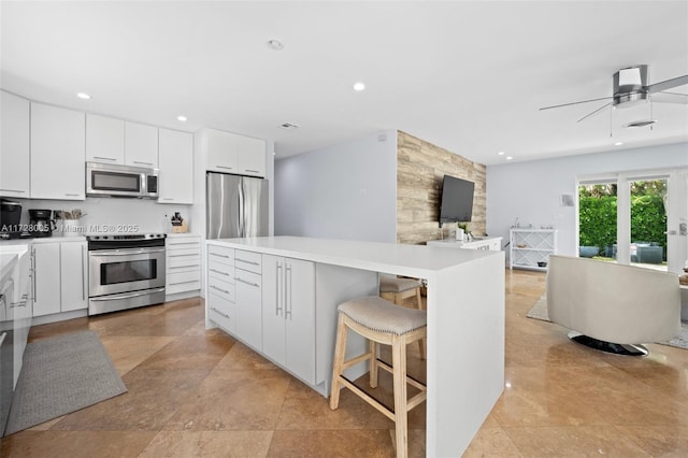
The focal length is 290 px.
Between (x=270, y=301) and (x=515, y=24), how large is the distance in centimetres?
238

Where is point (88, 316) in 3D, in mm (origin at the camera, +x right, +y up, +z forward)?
(-2855, -980, 3264)

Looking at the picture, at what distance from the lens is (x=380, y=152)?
4246mm

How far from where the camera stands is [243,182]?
419 centimetres

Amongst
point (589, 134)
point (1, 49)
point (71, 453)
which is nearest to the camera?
point (71, 453)

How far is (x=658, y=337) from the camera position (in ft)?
7.05

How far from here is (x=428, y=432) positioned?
3.83ft

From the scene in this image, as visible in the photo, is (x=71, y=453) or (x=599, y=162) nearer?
(x=71, y=453)

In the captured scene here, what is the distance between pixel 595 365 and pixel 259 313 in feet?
8.20

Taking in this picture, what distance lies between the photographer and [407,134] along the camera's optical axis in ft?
14.1

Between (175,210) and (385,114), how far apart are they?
3267mm

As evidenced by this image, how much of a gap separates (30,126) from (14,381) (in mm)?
2715

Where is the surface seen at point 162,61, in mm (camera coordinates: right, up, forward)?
(-1412, 1303, 2275)

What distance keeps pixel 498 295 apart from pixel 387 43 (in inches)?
71.4

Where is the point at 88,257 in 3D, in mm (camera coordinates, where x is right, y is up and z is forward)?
(-2822, -315, 3227)

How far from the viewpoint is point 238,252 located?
7.50 feet

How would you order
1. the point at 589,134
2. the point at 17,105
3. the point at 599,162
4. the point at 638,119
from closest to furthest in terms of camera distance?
the point at 17,105 → the point at 638,119 → the point at 589,134 → the point at 599,162

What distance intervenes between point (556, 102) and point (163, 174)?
4.77m

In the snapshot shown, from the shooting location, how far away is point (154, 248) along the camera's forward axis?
3.62m

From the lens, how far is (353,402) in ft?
5.61

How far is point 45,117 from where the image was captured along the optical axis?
311 cm

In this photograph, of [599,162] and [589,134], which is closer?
[589,134]

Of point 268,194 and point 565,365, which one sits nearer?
point 565,365
